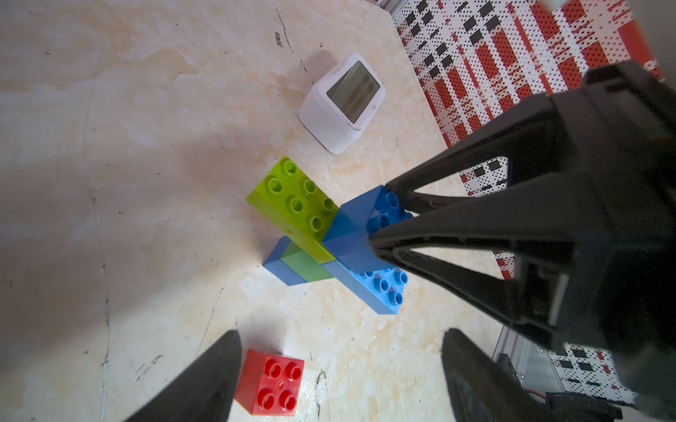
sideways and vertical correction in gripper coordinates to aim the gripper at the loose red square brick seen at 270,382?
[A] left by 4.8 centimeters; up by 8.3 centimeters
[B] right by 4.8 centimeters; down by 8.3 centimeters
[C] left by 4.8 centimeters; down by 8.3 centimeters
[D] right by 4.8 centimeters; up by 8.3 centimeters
[C] left by 4.8 centimeters; down by 8.3 centimeters
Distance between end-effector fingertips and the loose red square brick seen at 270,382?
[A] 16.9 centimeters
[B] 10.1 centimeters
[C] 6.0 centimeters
[B] 10.1 centimeters
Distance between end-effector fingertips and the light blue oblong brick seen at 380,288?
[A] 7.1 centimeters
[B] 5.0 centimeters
[A] 7.1 centimeters
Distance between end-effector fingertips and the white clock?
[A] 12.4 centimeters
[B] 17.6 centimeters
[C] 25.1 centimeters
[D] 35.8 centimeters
[C] 25.1 centimeters
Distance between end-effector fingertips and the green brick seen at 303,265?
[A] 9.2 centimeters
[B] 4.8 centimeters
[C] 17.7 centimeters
[A] 9.2 centimeters
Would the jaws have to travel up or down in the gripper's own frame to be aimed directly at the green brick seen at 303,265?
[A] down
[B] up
[A] down
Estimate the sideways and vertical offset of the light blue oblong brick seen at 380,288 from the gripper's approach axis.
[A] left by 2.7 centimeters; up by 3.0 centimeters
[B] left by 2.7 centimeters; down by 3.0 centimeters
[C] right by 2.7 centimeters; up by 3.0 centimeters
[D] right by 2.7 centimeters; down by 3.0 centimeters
[D] right by 2.7 centimeters; down by 3.0 centimeters
